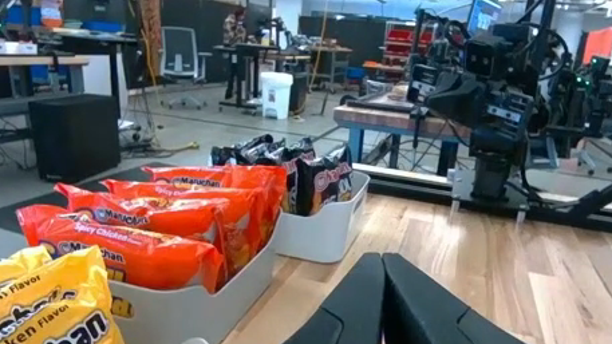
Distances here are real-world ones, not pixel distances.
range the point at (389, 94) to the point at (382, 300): 2.31 m
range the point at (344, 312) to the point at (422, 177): 0.80 m
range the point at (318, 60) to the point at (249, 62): 0.93 m
